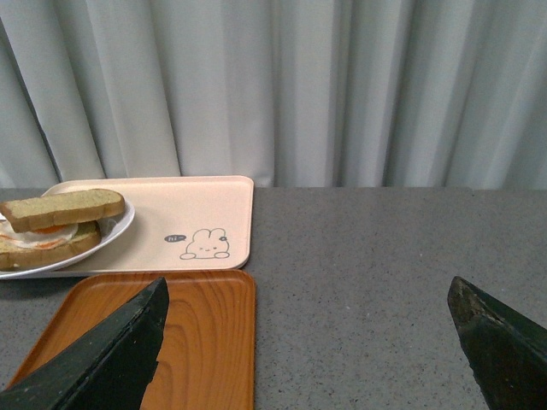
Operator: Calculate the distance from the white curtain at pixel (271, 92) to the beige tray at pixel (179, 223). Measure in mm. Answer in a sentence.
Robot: In the real scene, the white curtain at pixel (271, 92) and the beige tray at pixel (179, 223) are separated by 265 mm, point to point.
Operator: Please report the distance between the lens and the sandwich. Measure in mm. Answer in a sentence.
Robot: The distance between the lens and the sandwich is 446 mm.
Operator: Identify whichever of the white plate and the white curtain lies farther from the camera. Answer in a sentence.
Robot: Out of the white plate and the white curtain, the one further from the camera is the white curtain.
